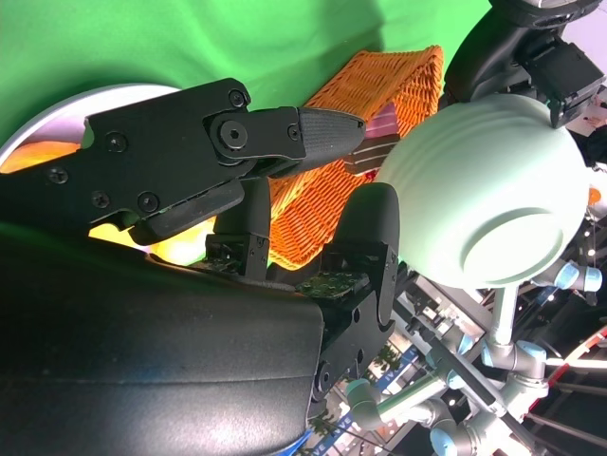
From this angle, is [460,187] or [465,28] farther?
[465,28]

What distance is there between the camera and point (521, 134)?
0.304m

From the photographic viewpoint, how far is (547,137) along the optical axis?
0.302 metres

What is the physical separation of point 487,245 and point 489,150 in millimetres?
84

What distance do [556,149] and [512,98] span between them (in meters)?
0.060

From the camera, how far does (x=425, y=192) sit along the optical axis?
331mm

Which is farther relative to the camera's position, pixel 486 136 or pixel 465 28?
pixel 465 28

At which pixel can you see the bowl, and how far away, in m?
(484, 190), 0.304 m

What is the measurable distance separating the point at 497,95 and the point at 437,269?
16.9 cm

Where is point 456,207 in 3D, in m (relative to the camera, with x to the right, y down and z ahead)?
(0.127, -0.017, 0.315)

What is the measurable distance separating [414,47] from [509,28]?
0.991ft

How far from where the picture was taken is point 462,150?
0.313m

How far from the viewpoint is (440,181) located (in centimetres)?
32.0

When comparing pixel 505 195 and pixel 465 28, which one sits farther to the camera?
pixel 465 28

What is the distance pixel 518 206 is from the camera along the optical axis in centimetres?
30.6

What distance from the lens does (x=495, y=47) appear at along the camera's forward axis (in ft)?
0.956

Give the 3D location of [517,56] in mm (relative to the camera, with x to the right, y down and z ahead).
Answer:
(169, -138, 295)

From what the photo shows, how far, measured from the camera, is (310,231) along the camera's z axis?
50.2 centimetres
